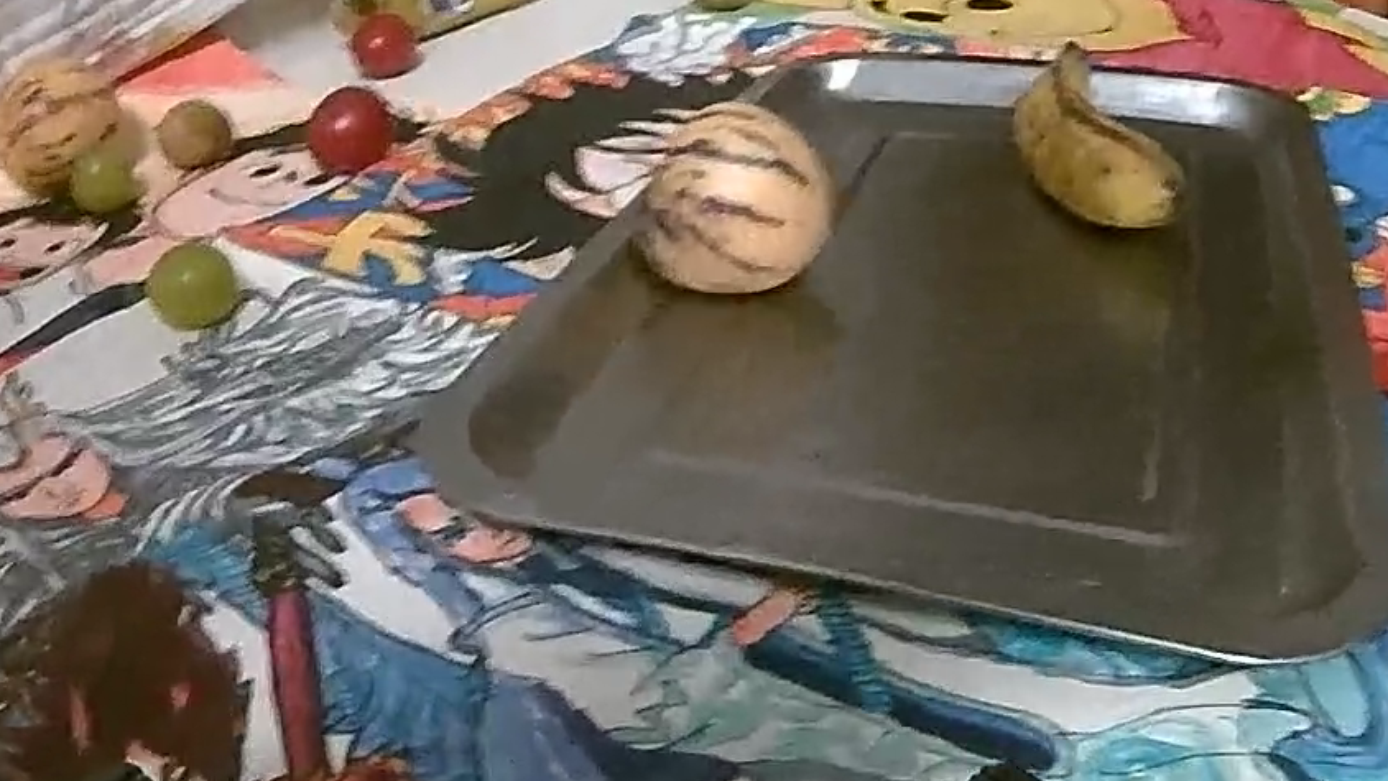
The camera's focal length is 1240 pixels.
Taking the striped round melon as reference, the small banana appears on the right side in the photo.
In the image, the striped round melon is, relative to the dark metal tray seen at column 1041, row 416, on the left.
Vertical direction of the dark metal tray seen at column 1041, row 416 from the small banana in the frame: down
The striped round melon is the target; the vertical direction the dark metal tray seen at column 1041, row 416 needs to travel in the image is up.
